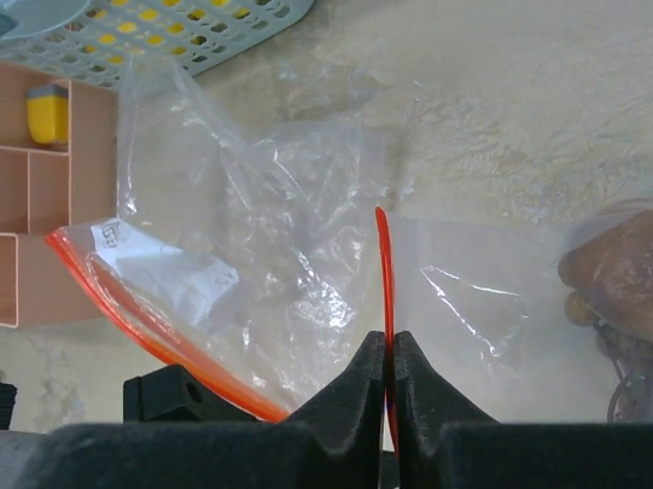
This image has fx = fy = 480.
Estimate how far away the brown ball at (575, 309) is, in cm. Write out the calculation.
Physical size ≈ 2.3 cm
Opposite edges: (567, 299), (589, 325)
Size in the image = √((589 − 567)² + (325 − 299)²) = 34 px
Depth = focal length × physical size ÷ size in the image = 480 × 2.3 ÷ 34 = 32.5 cm
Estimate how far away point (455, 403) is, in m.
0.089
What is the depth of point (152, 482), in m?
0.032
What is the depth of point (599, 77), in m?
0.305
